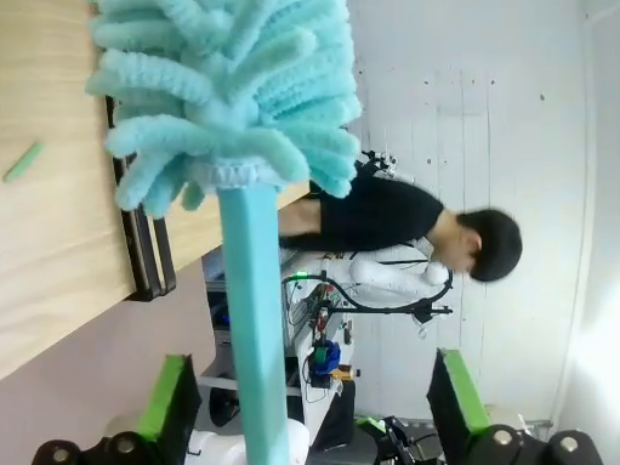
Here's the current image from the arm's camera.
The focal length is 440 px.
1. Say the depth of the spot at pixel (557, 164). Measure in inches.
114 inches
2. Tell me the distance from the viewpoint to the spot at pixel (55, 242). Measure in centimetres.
21 centimetres
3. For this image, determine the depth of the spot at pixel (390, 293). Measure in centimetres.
191 centimetres
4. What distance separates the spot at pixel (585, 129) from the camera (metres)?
2.76 metres
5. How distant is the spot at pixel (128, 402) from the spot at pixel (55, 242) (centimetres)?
62 centimetres
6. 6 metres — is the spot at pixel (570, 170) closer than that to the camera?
yep
